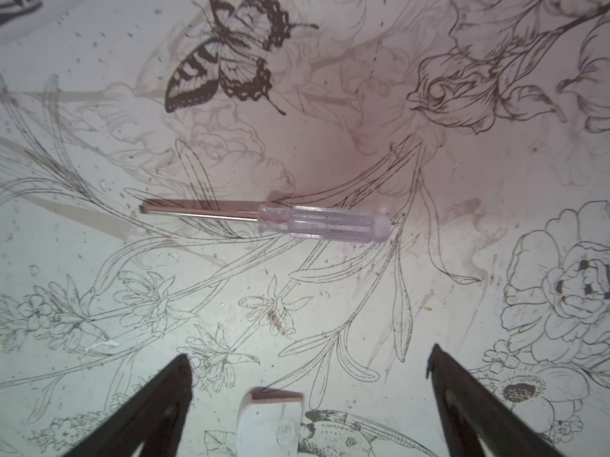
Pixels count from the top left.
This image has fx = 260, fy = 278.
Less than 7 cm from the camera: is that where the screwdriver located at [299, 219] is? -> no
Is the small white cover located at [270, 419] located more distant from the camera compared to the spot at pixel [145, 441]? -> yes
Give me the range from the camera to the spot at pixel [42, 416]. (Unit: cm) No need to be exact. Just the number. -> 18
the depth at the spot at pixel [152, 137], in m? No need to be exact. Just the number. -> 0.15
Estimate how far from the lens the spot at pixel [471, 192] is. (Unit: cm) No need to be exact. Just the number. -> 15
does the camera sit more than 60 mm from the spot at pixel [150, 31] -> yes
